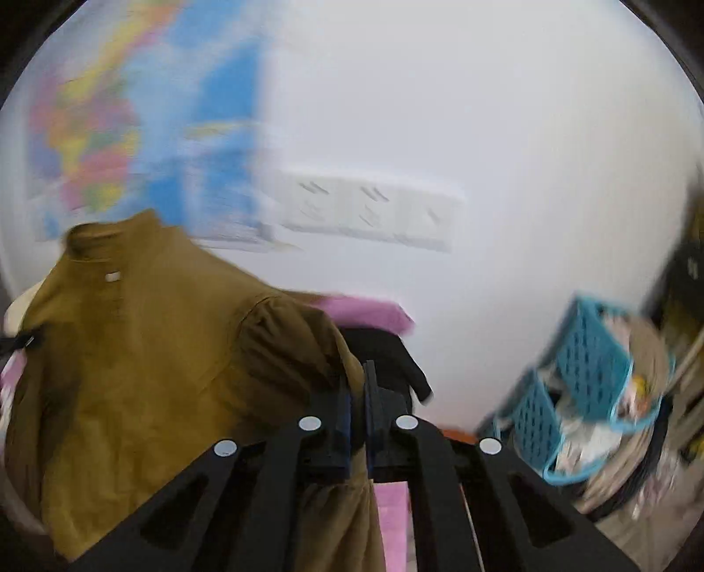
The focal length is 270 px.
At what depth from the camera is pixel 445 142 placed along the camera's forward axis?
29.4cm

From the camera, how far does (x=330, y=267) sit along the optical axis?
0.41 m

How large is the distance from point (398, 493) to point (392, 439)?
0.29m

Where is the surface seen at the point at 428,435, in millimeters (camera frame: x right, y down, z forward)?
(21, 37, 66)

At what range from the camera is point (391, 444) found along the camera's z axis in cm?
7.0

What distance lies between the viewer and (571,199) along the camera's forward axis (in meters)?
0.31

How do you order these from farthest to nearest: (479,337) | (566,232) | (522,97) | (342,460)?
(479,337) > (566,232) > (522,97) > (342,460)

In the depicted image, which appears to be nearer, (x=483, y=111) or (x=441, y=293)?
(x=483, y=111)

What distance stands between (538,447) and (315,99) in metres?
0.78

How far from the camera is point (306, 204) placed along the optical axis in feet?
1.17

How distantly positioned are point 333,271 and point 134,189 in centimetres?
40.4

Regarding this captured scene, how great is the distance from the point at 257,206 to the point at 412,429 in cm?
37.3

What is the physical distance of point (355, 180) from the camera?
0.33m

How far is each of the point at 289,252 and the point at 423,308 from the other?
0.24 metres

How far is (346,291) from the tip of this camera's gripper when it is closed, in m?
0.31

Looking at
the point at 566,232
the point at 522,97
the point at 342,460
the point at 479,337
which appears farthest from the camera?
the point at 479,337

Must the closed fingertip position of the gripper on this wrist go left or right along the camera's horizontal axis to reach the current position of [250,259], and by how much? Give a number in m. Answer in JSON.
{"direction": "left", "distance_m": 0.166}

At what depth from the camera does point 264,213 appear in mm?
367

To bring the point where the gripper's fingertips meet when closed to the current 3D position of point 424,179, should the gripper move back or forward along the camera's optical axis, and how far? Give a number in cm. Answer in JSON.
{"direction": "forward", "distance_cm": 19.6}

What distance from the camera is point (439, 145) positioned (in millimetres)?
298

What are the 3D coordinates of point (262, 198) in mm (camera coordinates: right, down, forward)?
(-130, -147, 354)

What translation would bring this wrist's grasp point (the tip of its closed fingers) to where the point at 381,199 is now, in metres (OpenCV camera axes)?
(0.036, -0.173, 0.216)

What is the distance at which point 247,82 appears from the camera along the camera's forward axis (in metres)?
0.26

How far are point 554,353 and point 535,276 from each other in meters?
0.24

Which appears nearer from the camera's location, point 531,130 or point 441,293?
point 531,130

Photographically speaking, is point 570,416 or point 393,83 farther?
point 570,416

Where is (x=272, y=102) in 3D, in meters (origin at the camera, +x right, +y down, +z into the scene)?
(-0.107, -0.261, 0.275)
